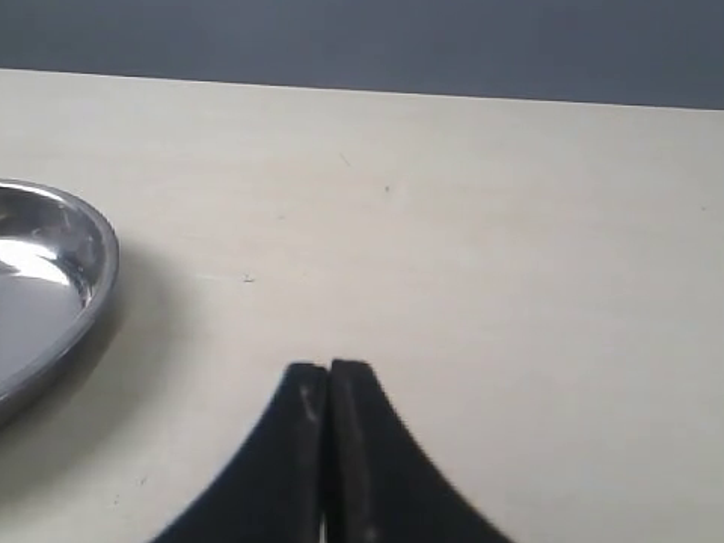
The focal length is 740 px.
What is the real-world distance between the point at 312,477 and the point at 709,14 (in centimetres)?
81.1

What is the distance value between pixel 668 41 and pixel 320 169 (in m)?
0.481

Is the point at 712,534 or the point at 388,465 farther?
the point at 712,534

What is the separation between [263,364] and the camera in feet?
1.179

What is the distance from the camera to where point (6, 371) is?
0.350 m

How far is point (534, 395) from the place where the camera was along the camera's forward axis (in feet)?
1.123

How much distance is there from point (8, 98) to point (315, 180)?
301 millimetres

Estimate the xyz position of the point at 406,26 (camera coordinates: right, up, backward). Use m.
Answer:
(0.051, 0.278, -0.831)

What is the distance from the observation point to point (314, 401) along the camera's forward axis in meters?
0.101

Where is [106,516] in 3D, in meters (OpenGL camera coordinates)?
(-0.100, -0.095, -0.296)

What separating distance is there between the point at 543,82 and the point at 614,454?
621 mm

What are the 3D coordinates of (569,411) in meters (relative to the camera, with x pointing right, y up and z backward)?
(0.090, -0.060, -0.335)

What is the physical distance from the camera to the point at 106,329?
1.240 ft

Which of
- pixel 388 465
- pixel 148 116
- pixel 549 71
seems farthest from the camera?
pixel 549 71

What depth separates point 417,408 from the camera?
0.336m

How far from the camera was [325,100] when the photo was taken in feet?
1.942

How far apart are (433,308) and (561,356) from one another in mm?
67

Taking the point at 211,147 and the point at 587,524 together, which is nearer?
the point at 587,524

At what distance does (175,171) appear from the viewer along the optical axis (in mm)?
505

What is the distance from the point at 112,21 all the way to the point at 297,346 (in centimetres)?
69.7

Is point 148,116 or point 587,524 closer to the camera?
point 587,524

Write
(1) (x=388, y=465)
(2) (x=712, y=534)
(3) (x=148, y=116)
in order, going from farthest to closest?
1. (3) (x=148, y=116)
2. (2) (x=712, y=534)
3. (1) (x=388, y=465)

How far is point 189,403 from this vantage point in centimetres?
34.0
